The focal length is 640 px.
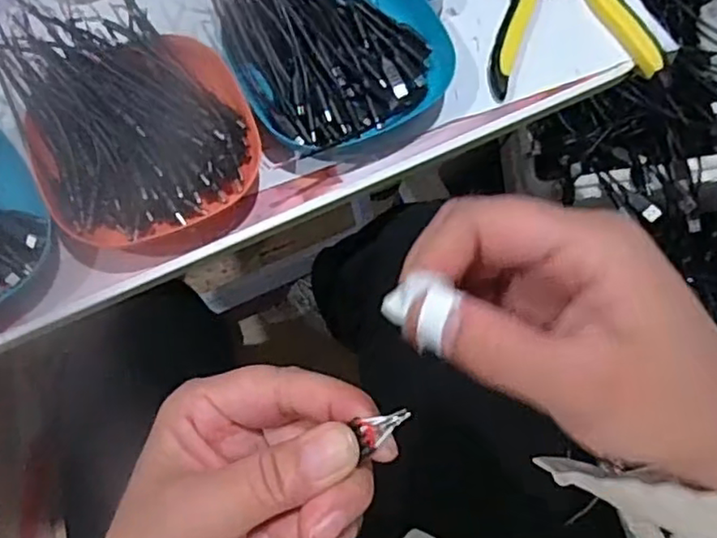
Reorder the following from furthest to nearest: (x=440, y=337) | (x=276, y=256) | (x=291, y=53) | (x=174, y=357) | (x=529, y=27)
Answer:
(x=276, y=256), (x=174, y=357), (x=529, y=27), (x=291, y=53), (x=440, y=337)

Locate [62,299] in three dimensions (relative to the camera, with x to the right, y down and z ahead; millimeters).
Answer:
(-188, 19, 385)

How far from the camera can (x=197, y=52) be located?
41.6cm

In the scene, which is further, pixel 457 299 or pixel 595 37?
pixel 595 37

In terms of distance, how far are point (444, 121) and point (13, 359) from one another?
0.54 metres

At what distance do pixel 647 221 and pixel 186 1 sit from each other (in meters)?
0.48

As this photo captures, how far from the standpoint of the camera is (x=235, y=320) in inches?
35.27

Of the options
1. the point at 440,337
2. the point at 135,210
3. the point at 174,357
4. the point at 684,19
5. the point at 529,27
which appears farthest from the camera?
the point at 174,357

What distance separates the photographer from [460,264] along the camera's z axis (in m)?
0.22

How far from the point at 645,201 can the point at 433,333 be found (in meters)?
0.54

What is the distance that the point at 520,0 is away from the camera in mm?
484

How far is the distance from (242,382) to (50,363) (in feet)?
1.97

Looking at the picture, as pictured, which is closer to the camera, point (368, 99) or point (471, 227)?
point (471, 227)

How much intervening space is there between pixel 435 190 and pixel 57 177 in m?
0.54

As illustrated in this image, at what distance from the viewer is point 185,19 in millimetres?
458

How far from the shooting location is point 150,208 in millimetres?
378

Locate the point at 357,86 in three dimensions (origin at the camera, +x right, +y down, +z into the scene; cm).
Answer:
(-0.3, -12.1, 43.8)

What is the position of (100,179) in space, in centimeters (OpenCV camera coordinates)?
(-16.2, -5.6, 38.8)

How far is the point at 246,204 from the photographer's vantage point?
41.7 cm

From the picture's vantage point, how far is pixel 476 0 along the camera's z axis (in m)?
0.49

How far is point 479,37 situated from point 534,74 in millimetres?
47

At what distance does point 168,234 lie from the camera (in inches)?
15.81

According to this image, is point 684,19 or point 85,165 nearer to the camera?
point 85,165
